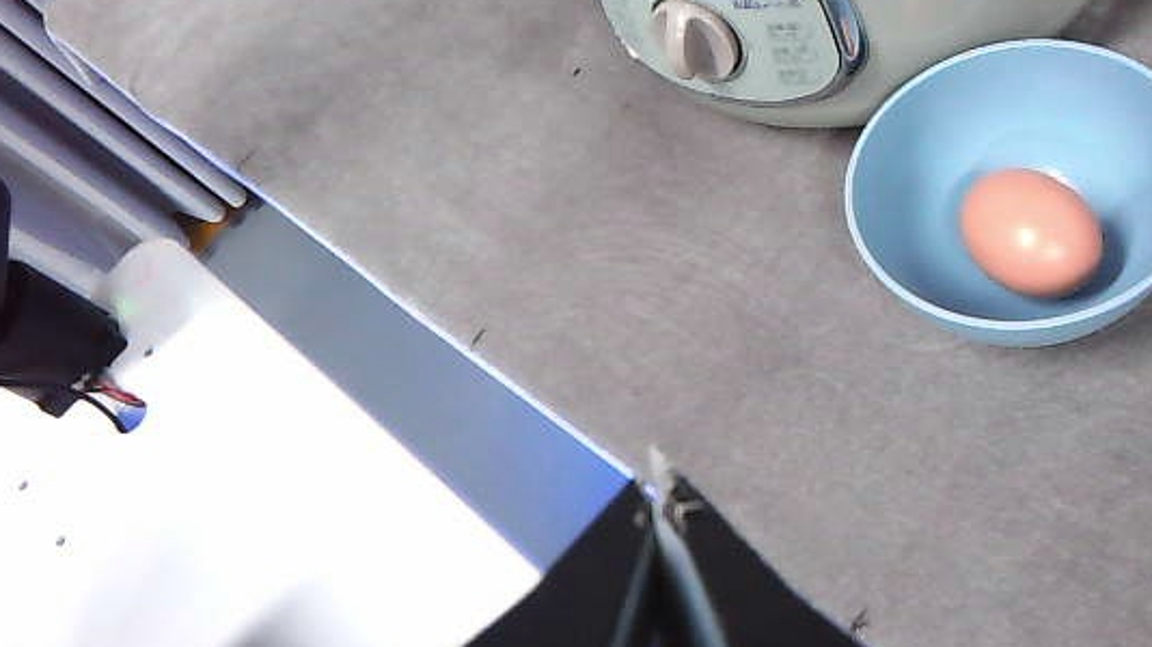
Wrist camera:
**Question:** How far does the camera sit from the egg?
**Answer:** Around 35.5 cm

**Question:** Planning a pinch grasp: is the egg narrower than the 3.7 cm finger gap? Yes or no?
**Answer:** No

